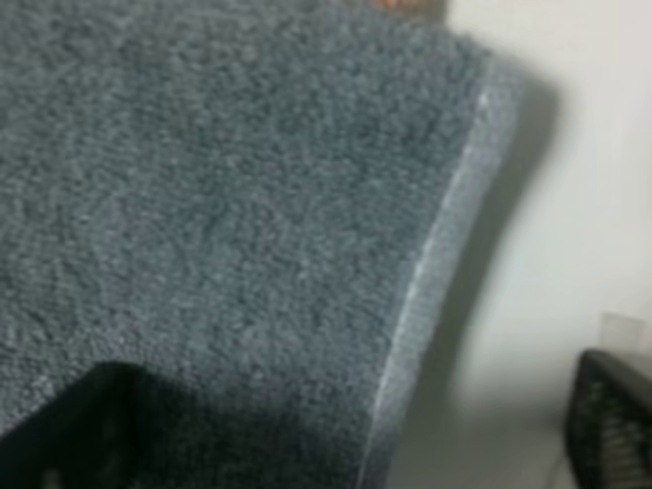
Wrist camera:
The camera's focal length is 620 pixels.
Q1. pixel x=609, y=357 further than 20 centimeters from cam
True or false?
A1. false

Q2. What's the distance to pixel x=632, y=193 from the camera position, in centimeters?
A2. Estimated at 9.7 centimeters.

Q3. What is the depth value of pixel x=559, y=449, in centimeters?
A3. 11.5 centimeters.

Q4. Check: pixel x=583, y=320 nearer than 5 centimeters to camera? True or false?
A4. false

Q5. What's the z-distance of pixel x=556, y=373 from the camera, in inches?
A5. 4.3 inches.

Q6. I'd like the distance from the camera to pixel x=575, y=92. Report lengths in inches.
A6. 3.7 inches from the camera.

